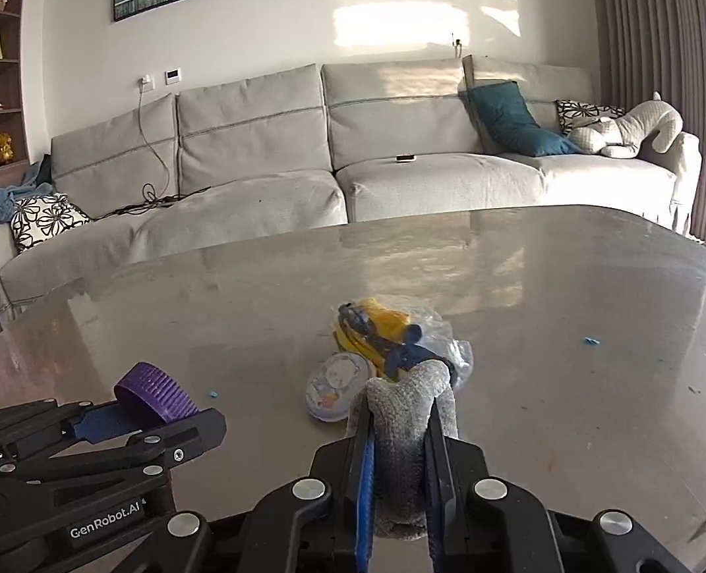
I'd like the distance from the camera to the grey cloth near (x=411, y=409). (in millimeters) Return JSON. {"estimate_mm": 104}
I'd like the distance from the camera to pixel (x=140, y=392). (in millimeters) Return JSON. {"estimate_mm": 162}
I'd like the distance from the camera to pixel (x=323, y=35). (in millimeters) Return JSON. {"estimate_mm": 1885}
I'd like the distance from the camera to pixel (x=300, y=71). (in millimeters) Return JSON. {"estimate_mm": 1816}
